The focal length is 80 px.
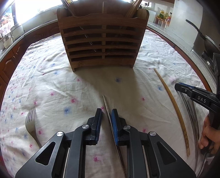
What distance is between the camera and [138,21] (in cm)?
9.7

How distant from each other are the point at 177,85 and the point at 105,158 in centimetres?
21.5

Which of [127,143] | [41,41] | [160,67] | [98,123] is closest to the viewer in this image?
[127,143]

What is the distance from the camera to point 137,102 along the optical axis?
0.139 meters

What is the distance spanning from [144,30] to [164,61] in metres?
0.169

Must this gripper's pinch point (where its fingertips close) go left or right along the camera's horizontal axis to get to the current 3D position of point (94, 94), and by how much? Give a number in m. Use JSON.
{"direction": "left", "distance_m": 0.019}

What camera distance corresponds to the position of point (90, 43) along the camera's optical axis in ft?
0.434

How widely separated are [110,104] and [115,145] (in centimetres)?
6.4

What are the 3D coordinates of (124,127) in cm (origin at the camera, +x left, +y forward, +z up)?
(-1.8, 7.6, -3.7)

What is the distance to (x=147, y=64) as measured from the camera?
0.657 feet

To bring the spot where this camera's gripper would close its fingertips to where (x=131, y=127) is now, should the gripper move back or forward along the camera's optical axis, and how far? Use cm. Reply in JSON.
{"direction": "back", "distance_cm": 5.4}

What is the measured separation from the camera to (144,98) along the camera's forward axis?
14.3cm

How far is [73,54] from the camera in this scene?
14.0cm

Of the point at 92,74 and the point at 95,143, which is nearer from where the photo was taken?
the point at 95,143

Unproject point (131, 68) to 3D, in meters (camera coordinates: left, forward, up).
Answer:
(-0.060, 0.186, 0.050)

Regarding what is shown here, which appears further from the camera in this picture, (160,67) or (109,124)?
(160,67)

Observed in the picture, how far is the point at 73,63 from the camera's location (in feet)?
0.517

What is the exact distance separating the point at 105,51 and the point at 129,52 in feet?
0.156

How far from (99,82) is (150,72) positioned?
12.8 cm

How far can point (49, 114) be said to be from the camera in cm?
11.6

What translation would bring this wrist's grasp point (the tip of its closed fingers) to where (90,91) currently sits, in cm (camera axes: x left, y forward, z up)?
(2.7, 1.5, 3.1)

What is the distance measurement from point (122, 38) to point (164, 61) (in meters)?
0.193

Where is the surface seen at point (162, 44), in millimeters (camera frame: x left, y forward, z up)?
(-297, 319, 238)

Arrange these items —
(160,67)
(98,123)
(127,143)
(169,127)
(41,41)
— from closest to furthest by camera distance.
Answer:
(127,143)
(98,123)
(169,127)
(160,67)
(41,41)

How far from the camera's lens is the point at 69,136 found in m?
0.070

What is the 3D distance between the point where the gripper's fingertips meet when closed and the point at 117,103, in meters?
0.024

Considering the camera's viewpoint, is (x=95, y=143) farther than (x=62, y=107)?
No
